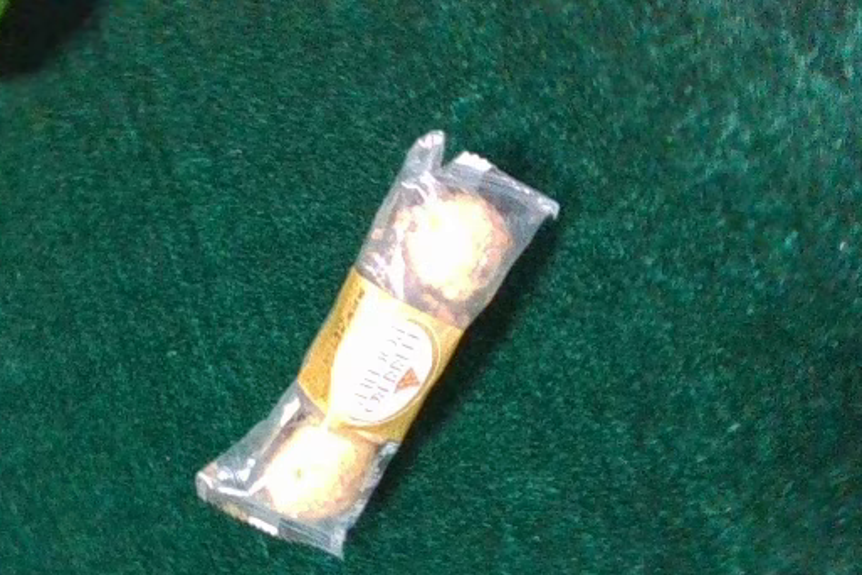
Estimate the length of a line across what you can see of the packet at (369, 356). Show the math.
Physical span ≈ 13.1 cm
Edges: (261, 528), (491, 165)
Span in the image = sqrt((491 - 261)^2 + (528 - 165)^2) = 430 px
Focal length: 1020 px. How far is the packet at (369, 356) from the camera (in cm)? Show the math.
Depth = focal length * physical span / span in the image = 1020 * 13.1 / 430 = 31.1 cm
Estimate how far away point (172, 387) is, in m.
0.350
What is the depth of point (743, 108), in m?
0.306
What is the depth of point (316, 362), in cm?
31.2
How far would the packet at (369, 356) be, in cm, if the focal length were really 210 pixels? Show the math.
Depth = focal length * physical span / span in the image = 210 * 13.1 / 430 = 6.4 cm
